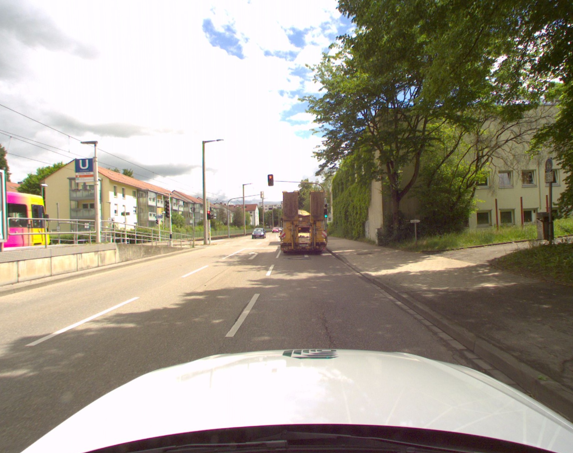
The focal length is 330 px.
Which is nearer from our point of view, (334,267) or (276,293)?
(276,293)

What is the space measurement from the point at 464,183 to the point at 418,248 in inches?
259

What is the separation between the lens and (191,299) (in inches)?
291

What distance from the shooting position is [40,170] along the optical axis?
58598mm

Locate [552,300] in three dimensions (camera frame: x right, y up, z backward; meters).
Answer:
(4.56, -1.24, -5.35)

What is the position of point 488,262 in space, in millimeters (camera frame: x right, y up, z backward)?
(6194, -1074, -9709)

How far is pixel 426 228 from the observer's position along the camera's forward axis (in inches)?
715

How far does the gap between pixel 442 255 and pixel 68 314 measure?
38.3 feet

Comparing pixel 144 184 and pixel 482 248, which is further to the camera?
pixel 144 184

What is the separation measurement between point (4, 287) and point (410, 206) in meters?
19.1

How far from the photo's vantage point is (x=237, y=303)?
6880 millimetres

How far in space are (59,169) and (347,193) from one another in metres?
50.8

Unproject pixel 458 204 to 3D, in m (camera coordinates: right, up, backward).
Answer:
(9.74, 1.21, -17.96)

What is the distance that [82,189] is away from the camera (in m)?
46.3

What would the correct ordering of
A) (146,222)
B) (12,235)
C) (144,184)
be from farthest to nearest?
1. (144,184)
2. (146,222)
3. (12,235)

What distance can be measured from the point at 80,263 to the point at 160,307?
7020mm

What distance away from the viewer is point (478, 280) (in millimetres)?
7547

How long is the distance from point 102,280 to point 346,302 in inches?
307

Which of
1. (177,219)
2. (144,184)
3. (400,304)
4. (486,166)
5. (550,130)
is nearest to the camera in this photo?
(400,304)

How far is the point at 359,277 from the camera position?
984 cm

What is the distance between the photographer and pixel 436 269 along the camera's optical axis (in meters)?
9.53

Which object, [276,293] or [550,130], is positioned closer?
[276,293]

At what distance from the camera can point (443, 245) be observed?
46.7 ft
